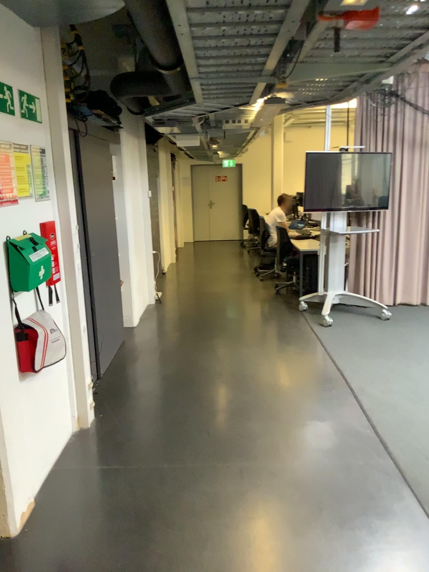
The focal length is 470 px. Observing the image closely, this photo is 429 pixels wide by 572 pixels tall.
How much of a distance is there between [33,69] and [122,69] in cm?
59

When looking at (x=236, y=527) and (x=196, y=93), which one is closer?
(x=236, y=527)

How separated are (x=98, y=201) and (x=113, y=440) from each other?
197cm

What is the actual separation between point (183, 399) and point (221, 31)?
260cm

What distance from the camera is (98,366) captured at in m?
4.10

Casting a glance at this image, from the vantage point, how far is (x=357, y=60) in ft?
7.34

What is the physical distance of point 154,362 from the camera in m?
4.29

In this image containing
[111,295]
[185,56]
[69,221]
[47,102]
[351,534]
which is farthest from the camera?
[111,295]

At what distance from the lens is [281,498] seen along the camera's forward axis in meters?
2.45

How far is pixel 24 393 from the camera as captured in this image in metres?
2.33

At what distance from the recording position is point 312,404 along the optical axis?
3.44 m

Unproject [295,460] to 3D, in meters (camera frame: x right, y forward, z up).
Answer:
(0.48, 2.77, -1.06)

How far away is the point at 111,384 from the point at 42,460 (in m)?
1.26

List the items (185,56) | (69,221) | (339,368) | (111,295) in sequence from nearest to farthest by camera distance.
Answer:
1. (185,56)
2. (69,221)
3. (339,368)
4. (111,295)

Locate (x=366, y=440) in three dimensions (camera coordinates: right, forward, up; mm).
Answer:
(953, 2953, -1000)

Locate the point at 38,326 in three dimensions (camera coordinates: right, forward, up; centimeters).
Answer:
(-89, 240, -24)

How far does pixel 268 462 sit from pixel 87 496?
40.2 inches

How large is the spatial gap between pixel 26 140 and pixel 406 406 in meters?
2.96

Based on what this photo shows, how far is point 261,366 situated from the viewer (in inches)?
163

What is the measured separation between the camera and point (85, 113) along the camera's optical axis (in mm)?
3494

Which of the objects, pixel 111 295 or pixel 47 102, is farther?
pixel 111 295

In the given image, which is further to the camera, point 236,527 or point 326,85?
point 326,85

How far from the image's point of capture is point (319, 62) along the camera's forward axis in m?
2.19
